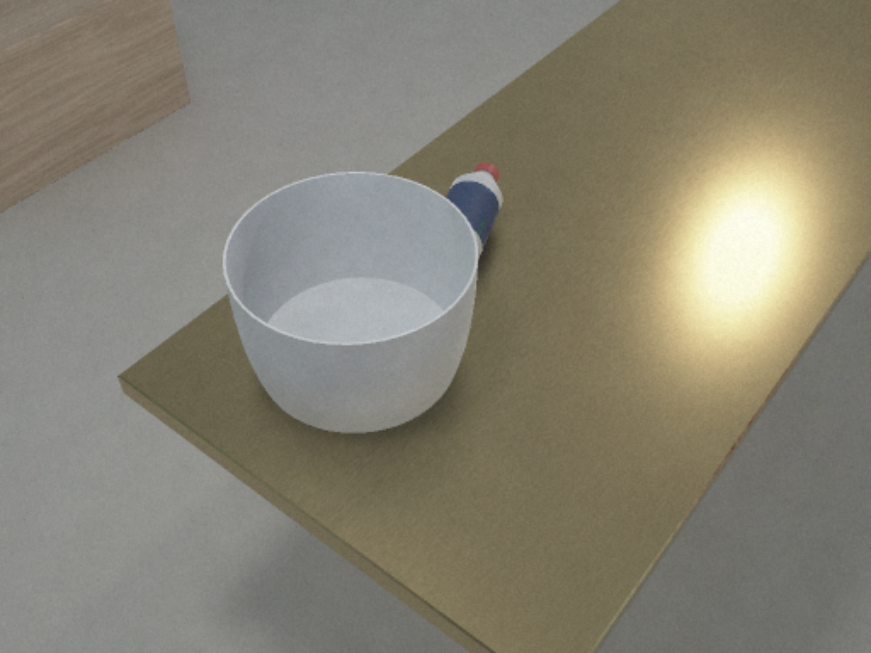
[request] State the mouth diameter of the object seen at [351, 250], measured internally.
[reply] 220 mm
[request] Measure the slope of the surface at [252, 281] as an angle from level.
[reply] 85 deg
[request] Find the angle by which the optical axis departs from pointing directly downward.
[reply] 43 deg
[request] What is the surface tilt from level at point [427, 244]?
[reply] 86 deg
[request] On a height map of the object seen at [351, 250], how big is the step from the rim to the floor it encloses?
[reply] 128 mm
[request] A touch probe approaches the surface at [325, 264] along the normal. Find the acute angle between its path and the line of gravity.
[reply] 79 deg
